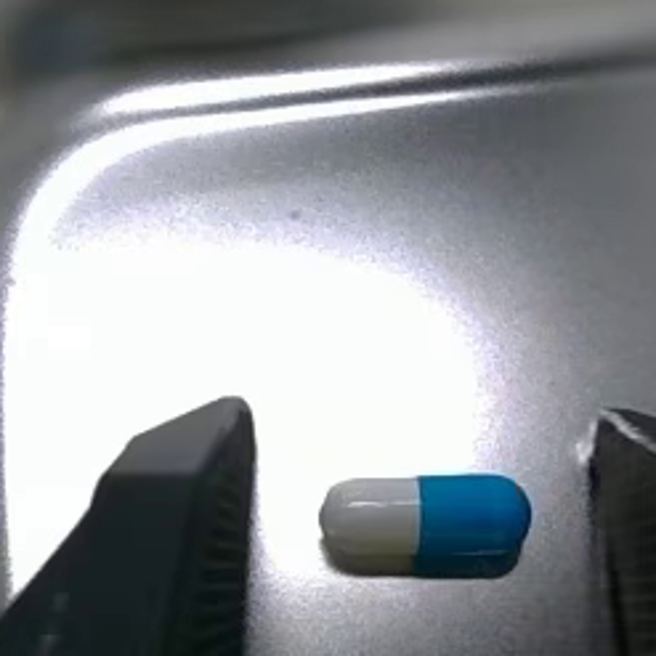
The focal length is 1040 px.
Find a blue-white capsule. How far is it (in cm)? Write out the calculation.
Location: (442, 516)
Endpoints: (320, 520), (529, 514)
Size in pixels = √((529 - 320)² + (520 - 514)²) = 209 px
Actual size ≈ 2.1 cm
Depth = focal length × actual size / size in pixels = 1040 × 2.1 / 209 = 10.4 cm
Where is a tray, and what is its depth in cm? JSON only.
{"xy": [447, 104], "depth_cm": 12.3}
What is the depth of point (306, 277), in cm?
11.3
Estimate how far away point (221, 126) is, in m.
0.120
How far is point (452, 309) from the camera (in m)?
0.112
